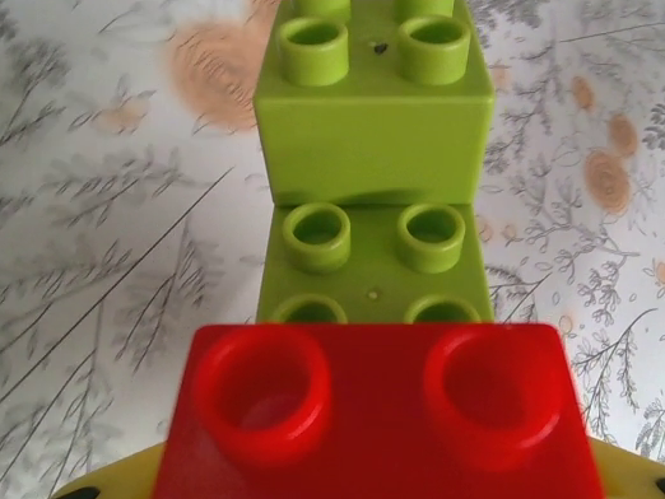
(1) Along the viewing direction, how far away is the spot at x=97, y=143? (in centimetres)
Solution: 17.1 centimetres.
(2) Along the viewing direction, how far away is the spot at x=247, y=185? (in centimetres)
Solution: 18.9 centimetres.
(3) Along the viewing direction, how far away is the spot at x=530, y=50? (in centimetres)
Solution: 27.7 centimetres.
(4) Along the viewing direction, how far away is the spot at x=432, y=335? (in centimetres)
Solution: 5.5 centimetres.
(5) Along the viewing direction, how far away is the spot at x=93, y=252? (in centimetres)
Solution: 16.3 centimetres.
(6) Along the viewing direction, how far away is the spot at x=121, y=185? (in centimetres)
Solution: 17.1 centimetres.
